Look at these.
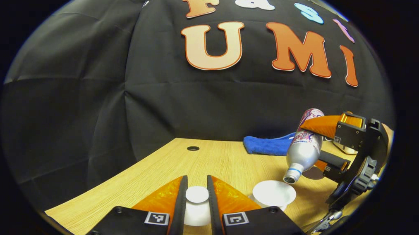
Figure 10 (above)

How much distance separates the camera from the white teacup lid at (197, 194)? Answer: 9.9 cm
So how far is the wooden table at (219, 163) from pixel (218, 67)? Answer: 47.6 cm
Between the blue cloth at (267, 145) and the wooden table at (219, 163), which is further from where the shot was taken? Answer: the blue cloth
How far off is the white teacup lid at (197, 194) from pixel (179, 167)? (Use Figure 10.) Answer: 31.7 cm
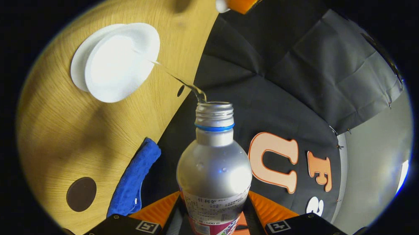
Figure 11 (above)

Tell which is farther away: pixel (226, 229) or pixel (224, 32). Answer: pixel (224, 32)
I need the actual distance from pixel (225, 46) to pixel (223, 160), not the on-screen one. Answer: 71.9 cm
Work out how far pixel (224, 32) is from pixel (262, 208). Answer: 84.3 cm
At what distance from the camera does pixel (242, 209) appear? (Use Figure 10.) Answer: 7.3 cm
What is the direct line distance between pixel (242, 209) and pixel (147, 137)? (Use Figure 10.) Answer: 69.7 cm
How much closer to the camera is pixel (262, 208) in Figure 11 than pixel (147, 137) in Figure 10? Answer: 58.7 cm
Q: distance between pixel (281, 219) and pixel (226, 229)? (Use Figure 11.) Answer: 6.6 cm
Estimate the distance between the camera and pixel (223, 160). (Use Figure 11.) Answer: 7.7 cm
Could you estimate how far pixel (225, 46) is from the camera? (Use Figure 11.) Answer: 62.0 cm
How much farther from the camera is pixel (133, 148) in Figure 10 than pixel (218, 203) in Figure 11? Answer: 57.8 cm
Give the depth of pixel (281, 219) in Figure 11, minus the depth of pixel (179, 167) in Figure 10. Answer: -33.1 cm
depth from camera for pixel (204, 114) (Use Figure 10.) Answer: 65.4 cm
